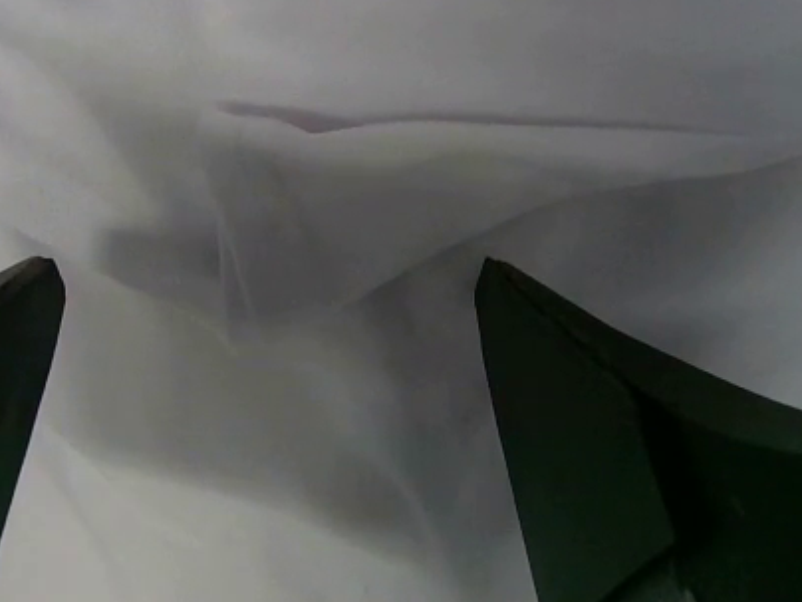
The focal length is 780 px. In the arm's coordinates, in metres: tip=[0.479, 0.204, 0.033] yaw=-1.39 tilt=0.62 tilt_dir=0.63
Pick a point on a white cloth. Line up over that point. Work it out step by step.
White cloth: at (270, 130)
Going straight down, the gripper lands at: (294, 246)
Offset right in the image ≈ -0.006 m
Offset up in the image ≈ 0.024 m
Image right, in the arm's axes = (cos(yaw), sin(yaw)) = (cos(-1.39), sin(-1.39)) = (0.180, -0.984)
Image up, in the arm's axes = (-sin(yaw), cos(yaw)) = (0.984, 0.180)
Move = offset right × image right + offset up × image up = -0.006 × (0.180, -0.984) + 0.024 × (0.984, 0.180) = (0.023, 0.010) m
New position = tip + move = (0.479, 0.204) + (0.023, 0.010) = (0.502, 0.214) m
Length of the move = √(0.023² + 0.010²) = 0.025 m
Lined up before moving (within 0.02 m)? 0.025 ≥ 0.02, so no
